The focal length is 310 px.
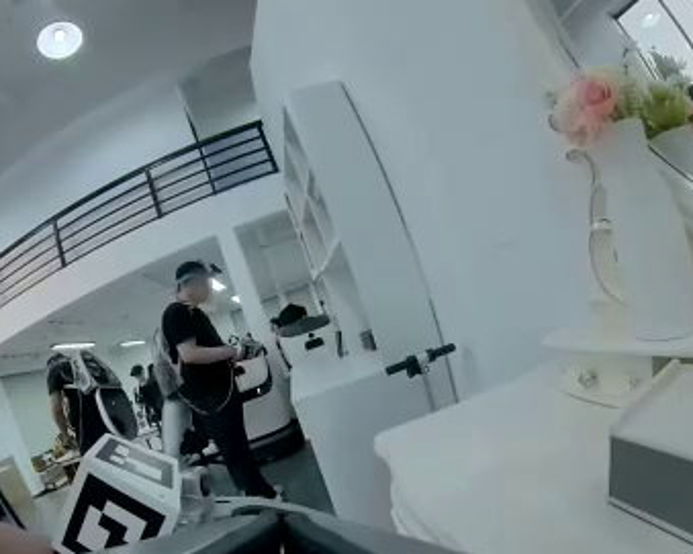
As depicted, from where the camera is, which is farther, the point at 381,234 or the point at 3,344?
the point at 3,344

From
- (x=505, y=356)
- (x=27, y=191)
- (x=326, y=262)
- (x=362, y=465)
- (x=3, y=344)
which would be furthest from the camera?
(x=27, y=191)

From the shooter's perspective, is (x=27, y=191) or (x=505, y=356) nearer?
(x=505, y=356)

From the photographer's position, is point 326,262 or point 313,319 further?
point 313,319

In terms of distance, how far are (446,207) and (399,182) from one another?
0.961 ft

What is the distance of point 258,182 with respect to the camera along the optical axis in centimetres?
361.2

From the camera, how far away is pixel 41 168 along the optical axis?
3168mm

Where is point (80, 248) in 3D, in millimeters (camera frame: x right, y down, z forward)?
(-3307, -562, 3118)

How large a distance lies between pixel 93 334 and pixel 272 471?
387.8cm

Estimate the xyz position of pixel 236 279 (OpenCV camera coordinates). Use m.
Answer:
(-1.222, -0.009, 3.336)

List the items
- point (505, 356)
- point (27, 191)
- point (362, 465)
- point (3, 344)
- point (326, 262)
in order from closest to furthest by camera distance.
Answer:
point (505, 356) < point (362, 465) < point (326, 262) < point (3, 344) < point (27, 191)

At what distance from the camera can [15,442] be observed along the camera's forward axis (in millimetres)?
2717

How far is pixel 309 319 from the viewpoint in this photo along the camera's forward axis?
8.799 feet

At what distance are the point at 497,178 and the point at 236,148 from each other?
3809 millimetres

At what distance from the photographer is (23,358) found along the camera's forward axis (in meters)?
3.274

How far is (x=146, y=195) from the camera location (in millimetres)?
3399

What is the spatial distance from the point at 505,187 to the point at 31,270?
497.0cm

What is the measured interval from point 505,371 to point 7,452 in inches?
252.43

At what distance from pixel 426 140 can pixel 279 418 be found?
92.84 inches

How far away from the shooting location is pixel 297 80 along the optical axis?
184.5 cm

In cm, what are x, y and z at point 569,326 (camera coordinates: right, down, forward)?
(43.9, 7.3, 56.0)

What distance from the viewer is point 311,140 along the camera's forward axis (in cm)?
120.7

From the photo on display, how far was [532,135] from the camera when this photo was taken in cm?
53.7
